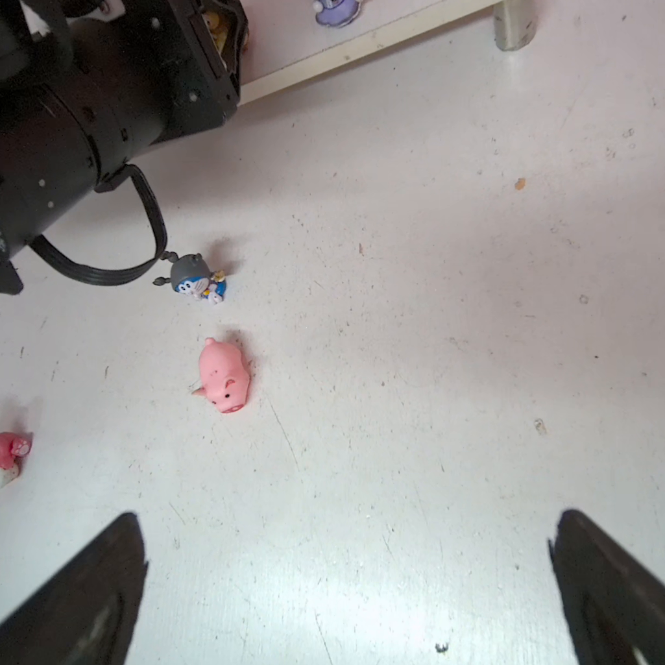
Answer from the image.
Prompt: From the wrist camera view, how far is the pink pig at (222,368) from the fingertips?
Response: 22.9cm

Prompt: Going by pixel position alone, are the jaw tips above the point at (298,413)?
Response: no

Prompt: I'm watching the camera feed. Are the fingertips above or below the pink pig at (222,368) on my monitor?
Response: below

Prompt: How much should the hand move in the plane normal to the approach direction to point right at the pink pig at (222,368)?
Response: 8.9cm to the left, 9.6cm down

